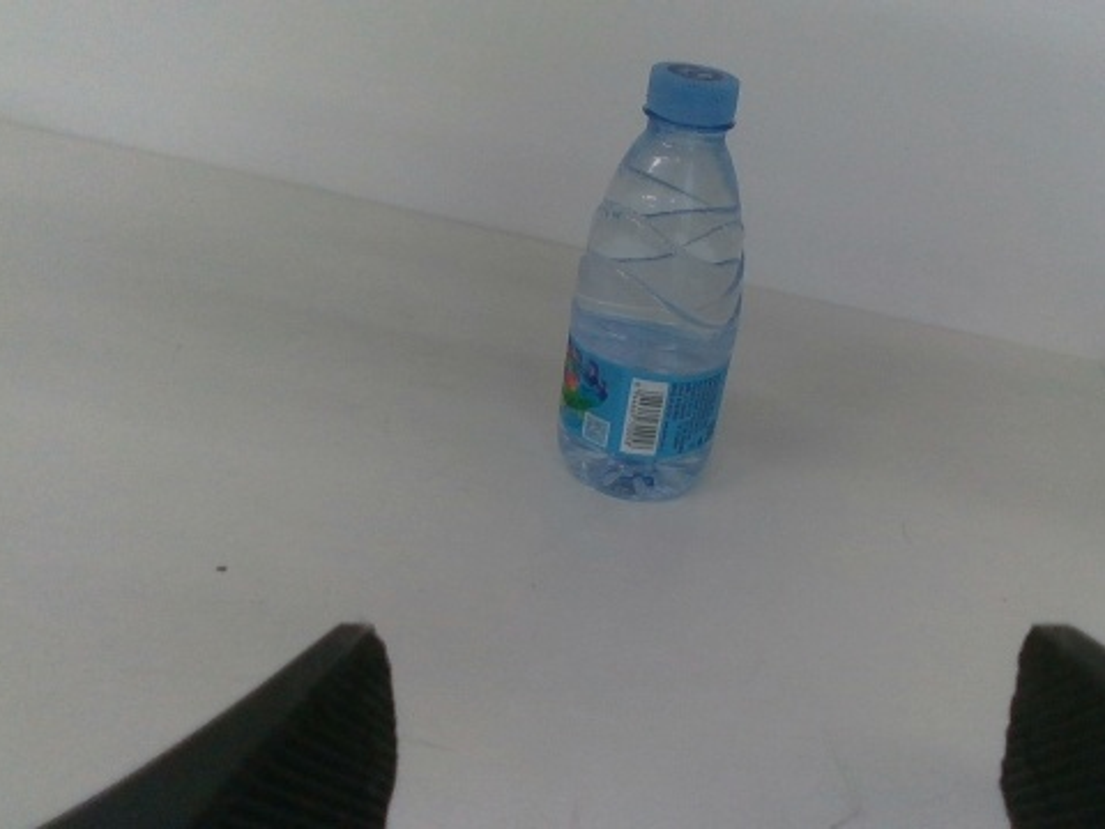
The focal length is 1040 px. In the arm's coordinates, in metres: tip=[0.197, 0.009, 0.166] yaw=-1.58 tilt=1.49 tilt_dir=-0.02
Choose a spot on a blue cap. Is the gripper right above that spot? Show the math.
Blue cap: at (691, 90)
Spot straight below the gripper: below the picture
Gap right in the picture ≈ 0.002 m
Gap up in the picture ≈ 0.270 m
Picture right, in the arm's axes = (cos(yaw), sin(yaw)) = (cos(-1.58), sin(-1.58)) = (-0.009, -1.000)
Picture up, in the arm's axes = (-sin(yaw), cos(yaw)) = (1.000, -0.009)
Move = gap right * picture right + gap up * picture up = 0.002 * (-0.009, -1.000) + 0.270 * (1.000, -0.009) = (0.270, -0.004) m
New position = tip + move = (0.197, 0.009) + (0.270, -0.004) = (0.467, 0.005) m
Distance to move = sqrt(0.270^2 + (-0.004)^2) = 0.270 m
Lined up (within 0.02 m)? 0.270 >= 0.02, so no
